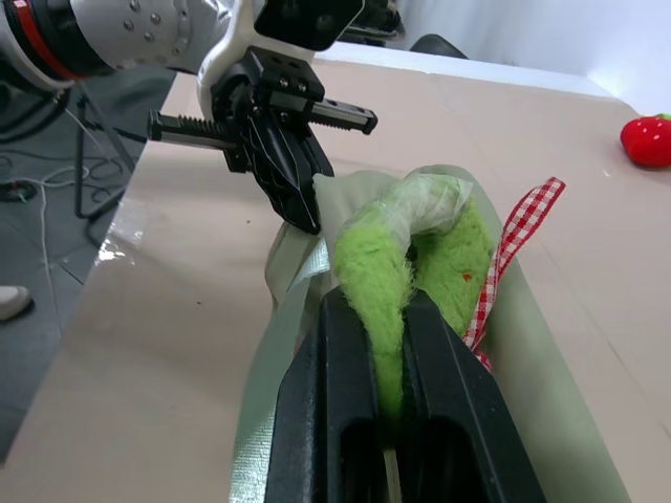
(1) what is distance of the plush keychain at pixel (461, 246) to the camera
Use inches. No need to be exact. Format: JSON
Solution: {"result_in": 4}
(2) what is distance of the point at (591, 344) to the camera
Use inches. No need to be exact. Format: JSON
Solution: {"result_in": 13}
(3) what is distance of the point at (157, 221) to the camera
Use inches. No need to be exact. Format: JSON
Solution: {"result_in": 14}
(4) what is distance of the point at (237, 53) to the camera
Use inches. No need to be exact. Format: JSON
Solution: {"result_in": 8}
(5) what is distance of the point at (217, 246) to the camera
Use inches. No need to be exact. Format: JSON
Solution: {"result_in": 13}
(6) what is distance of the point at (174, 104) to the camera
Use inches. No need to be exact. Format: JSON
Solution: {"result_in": 19}
